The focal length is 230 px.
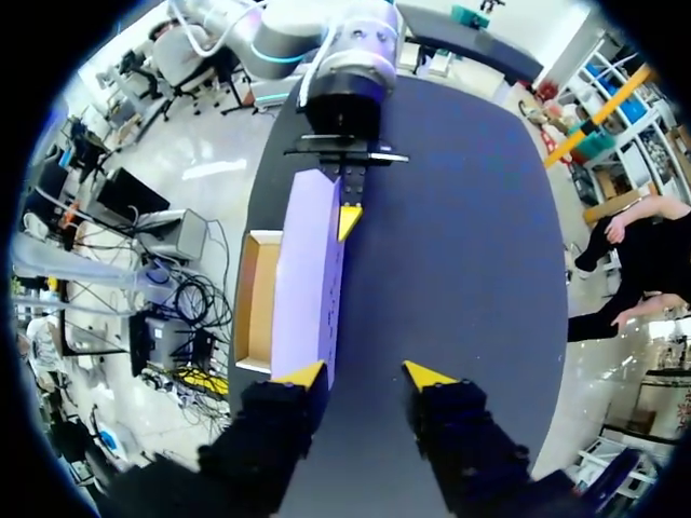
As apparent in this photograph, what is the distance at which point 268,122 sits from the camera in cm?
126.5

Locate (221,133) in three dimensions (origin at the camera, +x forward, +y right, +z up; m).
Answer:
(1.244, -1.078, 1.110)

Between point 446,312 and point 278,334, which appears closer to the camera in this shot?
point 278,334

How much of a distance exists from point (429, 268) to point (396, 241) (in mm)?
68

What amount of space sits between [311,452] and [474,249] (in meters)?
0.45

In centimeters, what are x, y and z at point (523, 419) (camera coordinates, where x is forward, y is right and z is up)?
(31.5, 34.5, -30.4)

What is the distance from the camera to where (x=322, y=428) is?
300 millimetres

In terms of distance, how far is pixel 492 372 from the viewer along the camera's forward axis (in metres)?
0.33

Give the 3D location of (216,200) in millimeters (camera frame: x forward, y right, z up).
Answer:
(1127, -887, 468)

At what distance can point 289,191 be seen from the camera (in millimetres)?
361

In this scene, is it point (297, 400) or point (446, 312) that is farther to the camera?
point (446, 312)

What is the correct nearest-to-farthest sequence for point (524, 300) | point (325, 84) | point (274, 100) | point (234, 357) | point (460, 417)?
point (460, 417) → point (325, 84) → point (234, 357) → point (524, 300) → point (274, 100)

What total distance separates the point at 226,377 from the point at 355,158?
1143 millimetres

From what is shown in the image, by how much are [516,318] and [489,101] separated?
0.64 meters

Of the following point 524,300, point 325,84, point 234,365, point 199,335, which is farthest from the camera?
point 199,335

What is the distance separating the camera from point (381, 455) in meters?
0.30

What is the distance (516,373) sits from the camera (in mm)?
331

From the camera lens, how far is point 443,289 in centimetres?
34.7

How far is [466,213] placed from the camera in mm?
375

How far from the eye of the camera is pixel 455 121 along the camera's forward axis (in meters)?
0.42

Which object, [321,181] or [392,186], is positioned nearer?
[321,181]

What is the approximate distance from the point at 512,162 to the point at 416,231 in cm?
35.3

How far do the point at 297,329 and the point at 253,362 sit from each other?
0.22 meters
